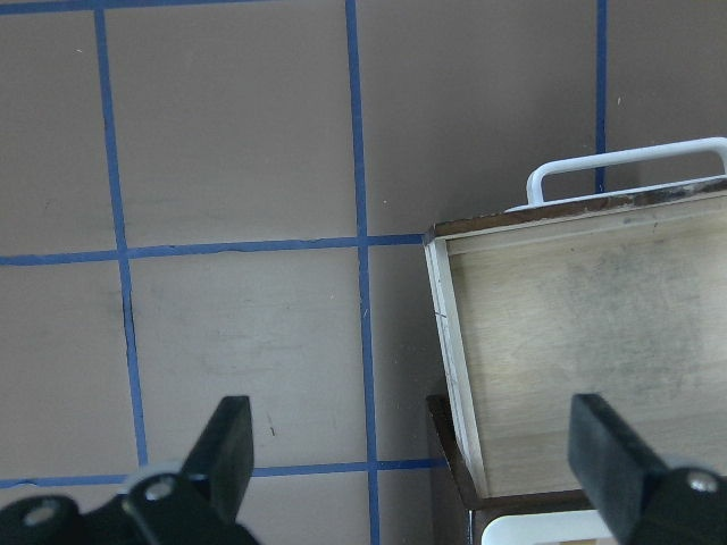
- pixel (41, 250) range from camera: 528 millimeters
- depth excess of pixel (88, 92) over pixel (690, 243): 78 millimeters
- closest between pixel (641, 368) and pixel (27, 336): pixel (641, 368)
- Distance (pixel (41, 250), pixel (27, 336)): 90 millimeters
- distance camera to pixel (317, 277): 536 millimeters
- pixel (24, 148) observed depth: 516 millimeters
